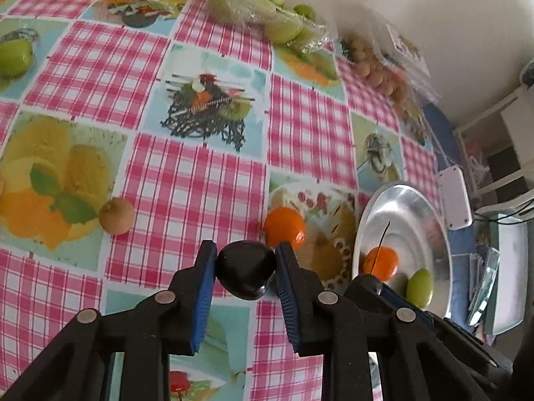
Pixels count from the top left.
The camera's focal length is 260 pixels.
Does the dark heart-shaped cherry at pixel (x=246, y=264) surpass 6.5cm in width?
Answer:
no
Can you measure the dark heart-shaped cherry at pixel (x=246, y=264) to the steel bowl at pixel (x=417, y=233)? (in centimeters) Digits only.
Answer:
32.3
